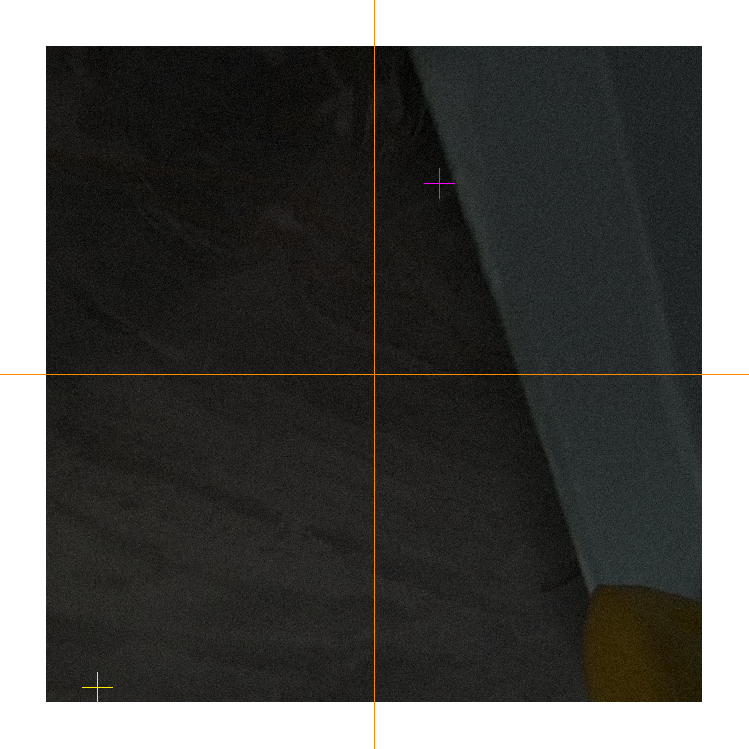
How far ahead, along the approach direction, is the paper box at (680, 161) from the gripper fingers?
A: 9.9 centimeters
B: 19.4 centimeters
A
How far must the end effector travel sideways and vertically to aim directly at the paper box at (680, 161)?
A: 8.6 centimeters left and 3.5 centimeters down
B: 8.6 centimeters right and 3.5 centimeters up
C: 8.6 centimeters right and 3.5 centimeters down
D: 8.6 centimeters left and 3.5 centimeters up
B
